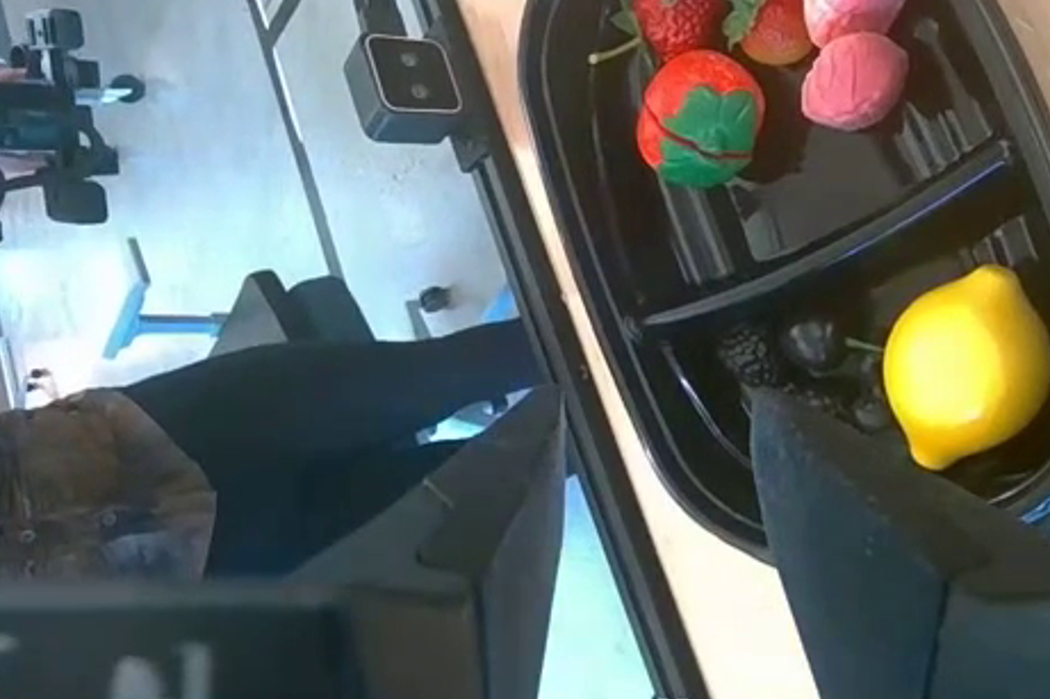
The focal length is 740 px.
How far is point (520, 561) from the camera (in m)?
0.07
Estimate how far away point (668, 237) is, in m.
0.29
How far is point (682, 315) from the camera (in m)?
0.26
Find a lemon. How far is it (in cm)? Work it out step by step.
Pixel: (966, 349)
Edge pixels: (888, 401), (1046, 330)
Span in the image = sqrt((1046 - 888)**2 + (401 - 330)**2) = 173 px
True span ~ 4.6 cm
Distance = focal length * true span / span in the image = 740 * 4.6 / 173 = 19.7 cm
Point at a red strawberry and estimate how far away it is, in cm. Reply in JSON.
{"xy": [775, 42], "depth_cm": 24.5}
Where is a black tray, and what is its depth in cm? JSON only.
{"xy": [688, 278], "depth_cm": 28.6}
